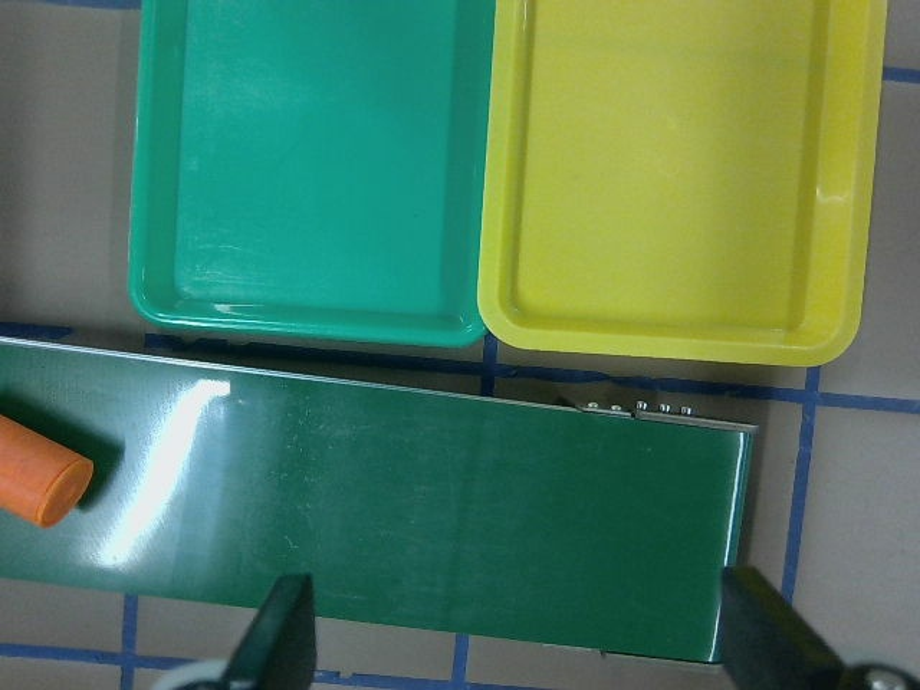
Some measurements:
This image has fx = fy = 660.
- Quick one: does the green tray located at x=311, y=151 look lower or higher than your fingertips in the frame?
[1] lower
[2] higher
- [2] higher
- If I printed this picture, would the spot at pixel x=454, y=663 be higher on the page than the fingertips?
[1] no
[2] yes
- [1] no
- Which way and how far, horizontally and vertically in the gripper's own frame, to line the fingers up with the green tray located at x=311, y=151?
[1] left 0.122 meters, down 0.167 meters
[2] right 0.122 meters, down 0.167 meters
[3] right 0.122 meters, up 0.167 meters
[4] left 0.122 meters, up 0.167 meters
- [4] left 0.122 meters, up 0.167 meters
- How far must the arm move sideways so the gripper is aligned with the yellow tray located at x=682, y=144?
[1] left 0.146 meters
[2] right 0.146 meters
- [2] right 0.146 meters
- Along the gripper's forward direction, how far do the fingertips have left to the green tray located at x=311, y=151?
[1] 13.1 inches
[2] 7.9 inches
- [1] 13.1 inches
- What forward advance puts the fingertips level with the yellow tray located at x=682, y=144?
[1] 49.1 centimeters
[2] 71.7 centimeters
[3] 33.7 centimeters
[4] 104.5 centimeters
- [3] 33.7 centimeters
